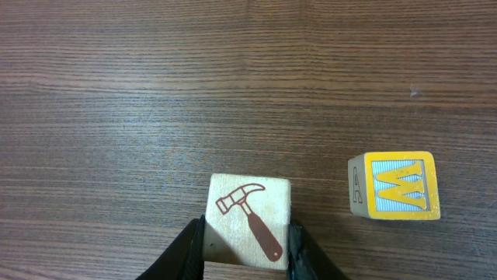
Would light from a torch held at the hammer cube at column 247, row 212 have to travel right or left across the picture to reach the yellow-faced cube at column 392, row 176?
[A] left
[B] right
[B] right
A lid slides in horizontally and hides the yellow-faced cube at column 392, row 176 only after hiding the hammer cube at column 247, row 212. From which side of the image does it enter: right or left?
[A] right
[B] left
[B] left
